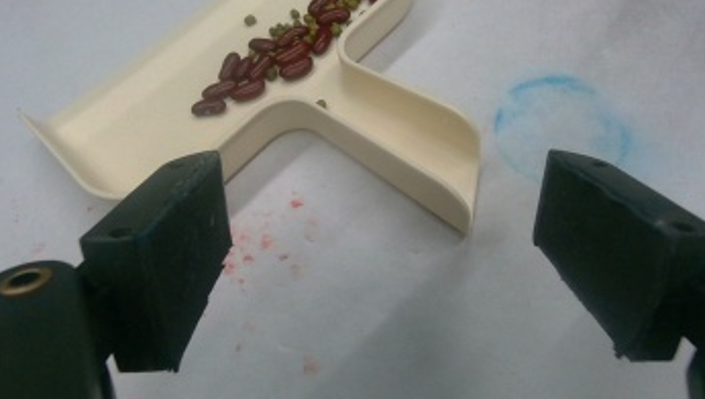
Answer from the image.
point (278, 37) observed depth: 8 in
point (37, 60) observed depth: 10 in
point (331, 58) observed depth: 8 in
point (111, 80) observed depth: 9 in
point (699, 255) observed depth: 3 in
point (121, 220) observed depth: 3 in
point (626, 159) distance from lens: 6 in
